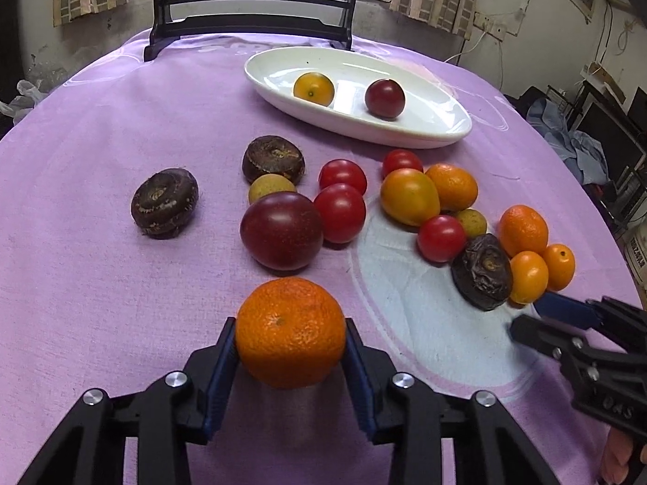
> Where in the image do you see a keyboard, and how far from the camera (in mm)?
I don't see any keyboard in this image.
> Locate an orange mandarin with one point.
(291, 332)
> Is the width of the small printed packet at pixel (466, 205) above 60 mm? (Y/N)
The camera can't see the small printed packet from here.
